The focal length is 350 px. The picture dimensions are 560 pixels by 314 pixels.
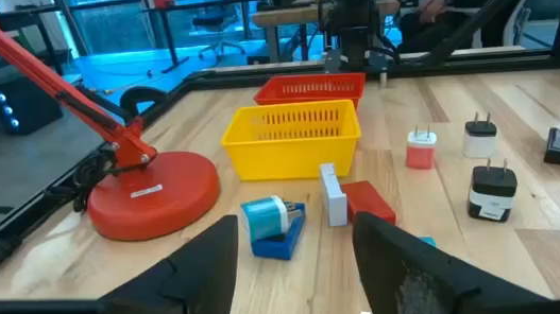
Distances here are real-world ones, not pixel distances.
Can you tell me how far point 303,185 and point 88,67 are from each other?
556.4 cm

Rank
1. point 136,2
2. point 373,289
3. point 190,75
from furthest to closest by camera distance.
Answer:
point 136,2
point 190,75
point 373,289

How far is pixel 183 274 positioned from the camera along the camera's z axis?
6.5cm

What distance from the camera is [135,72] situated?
185.21 inches

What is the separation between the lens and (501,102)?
0.533 metres

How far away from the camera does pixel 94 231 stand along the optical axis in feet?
1.165

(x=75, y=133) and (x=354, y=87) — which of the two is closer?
(x=354, y=87)

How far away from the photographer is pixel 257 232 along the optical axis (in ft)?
0.944

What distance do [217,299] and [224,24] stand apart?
5.085 meters

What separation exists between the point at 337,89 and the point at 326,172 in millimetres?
253

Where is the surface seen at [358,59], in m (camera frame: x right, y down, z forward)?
(0.153, -0.189, 0.682)

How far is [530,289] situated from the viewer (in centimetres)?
24.6

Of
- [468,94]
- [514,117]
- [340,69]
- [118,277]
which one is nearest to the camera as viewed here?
[118,277]

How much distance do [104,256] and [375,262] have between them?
0.310 m

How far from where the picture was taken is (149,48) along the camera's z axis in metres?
4.801

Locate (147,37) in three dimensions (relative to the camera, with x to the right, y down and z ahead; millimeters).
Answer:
(-1850, -1660, 4741)

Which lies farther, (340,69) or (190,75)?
(190,75)

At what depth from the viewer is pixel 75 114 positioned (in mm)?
359

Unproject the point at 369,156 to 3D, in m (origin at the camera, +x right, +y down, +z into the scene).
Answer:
(0.111, 0.000, 0.435)

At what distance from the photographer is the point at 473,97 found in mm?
567

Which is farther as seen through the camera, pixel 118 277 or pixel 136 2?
pixel 136 2

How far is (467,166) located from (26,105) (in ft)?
12.989

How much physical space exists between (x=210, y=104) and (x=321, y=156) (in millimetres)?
378
